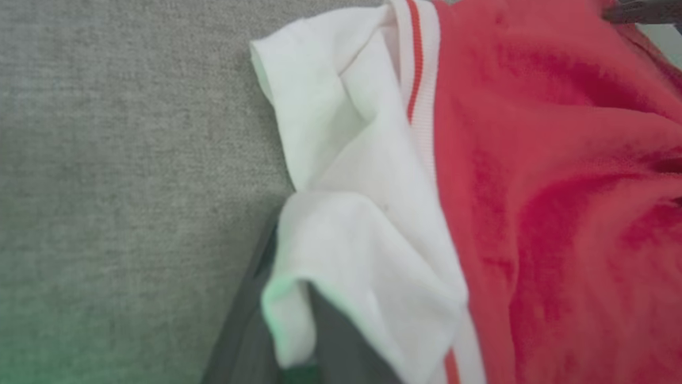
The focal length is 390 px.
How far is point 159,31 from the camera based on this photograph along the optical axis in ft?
0.298

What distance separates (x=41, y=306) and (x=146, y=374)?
0.022 meters

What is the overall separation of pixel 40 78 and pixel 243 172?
48 millimetres

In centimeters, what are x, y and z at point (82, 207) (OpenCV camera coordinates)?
(-5.0, 0.3, 7.2)

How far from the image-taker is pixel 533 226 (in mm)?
136

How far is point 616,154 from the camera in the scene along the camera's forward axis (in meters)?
0.167

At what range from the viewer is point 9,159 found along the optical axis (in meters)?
0.068

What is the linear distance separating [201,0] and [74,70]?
4.0 centimetres

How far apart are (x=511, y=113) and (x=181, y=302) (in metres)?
0.123

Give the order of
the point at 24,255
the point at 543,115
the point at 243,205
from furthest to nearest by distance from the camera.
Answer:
the point at 543,115 > the point at 243,205 > the point at 24,255

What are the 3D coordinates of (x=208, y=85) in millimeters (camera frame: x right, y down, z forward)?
(-33, -26, 92)

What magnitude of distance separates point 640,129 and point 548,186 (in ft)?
0.206

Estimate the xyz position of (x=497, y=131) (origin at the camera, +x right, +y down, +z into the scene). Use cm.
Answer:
(5.3, -2.1, 13.7)

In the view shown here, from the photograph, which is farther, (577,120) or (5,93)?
(577,120)

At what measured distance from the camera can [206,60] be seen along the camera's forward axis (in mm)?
94

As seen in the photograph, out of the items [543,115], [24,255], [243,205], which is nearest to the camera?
[24,255]

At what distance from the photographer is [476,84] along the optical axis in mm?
143

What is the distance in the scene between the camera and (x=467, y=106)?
0.133m

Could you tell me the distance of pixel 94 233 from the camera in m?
0.072

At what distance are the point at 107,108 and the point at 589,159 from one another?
16.8 cm

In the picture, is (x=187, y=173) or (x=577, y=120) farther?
(x=577, y=120)

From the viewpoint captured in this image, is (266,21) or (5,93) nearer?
(5,93)

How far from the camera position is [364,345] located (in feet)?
0.217
